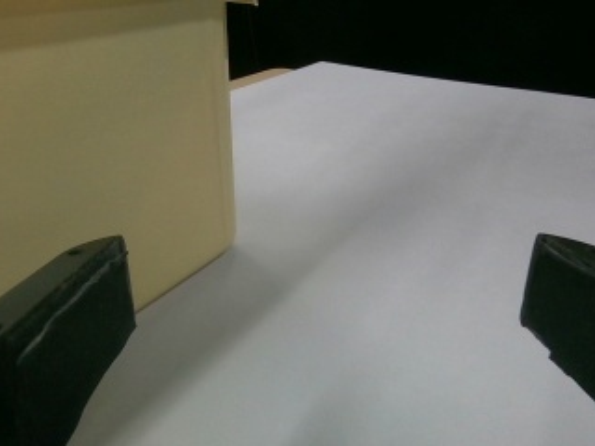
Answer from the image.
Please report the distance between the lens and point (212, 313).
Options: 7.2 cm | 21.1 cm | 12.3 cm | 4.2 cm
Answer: 21.1 cm
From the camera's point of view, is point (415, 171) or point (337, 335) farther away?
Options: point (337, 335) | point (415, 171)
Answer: point (415, 171)
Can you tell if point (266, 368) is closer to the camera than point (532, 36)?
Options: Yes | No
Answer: Yes
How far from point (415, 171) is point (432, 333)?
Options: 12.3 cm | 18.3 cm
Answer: 18.3 cm
